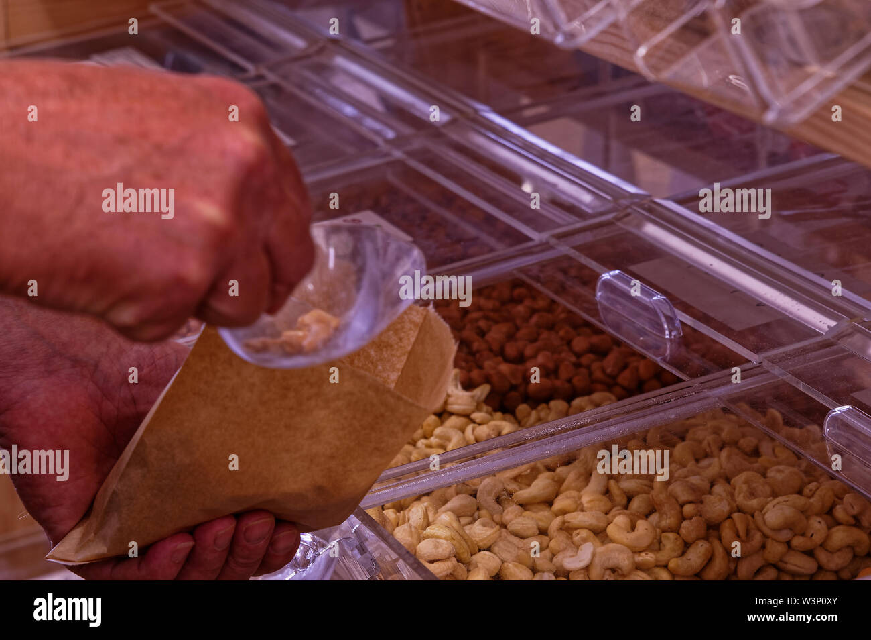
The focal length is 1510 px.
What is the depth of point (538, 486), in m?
0.82
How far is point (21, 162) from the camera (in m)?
0.58
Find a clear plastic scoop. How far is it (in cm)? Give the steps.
Position in the image: (333, 299)
Opposite edges: (250, 362), (410, 243)
Size in pixels = √((410 − 250)² + (362 − 243)²) = 199 px
Physical size ≈ 8.5 cm
Distance = focal length × physical size / size in pixels = 1510 × 8.5 / 199 = 64.5 cm
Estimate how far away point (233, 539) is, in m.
0.72
